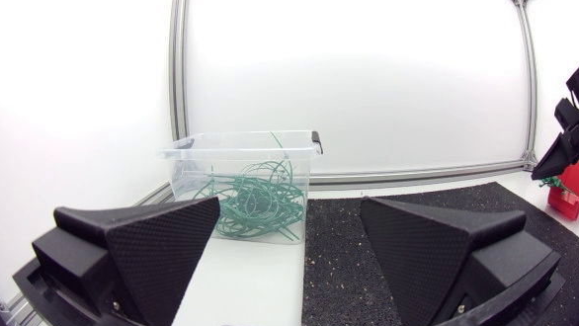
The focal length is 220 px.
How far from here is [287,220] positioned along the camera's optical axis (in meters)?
0.362

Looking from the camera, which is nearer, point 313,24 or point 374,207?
point 374,207

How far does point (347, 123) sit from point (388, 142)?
0.138 meters

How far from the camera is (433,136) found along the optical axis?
588mm

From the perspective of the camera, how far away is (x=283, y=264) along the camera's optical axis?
0.327 meters

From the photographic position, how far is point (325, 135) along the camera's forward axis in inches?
24.11

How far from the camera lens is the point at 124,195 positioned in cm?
39.2

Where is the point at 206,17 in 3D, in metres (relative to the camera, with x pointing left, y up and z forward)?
(0.253, 0.431, 0.534)

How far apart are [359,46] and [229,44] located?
0.366 meters

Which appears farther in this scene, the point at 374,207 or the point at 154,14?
the point at 154,14

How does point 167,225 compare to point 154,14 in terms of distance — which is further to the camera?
point 154,14

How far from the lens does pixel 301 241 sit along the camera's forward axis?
380mm

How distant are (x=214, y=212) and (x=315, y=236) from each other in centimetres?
30.6

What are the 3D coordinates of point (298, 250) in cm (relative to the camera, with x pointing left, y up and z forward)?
(-1.6, -14.9, 36.0)

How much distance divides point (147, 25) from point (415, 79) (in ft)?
2.477

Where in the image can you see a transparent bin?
(241, 147)

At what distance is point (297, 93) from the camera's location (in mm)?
585

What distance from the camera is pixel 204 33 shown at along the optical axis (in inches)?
21.63
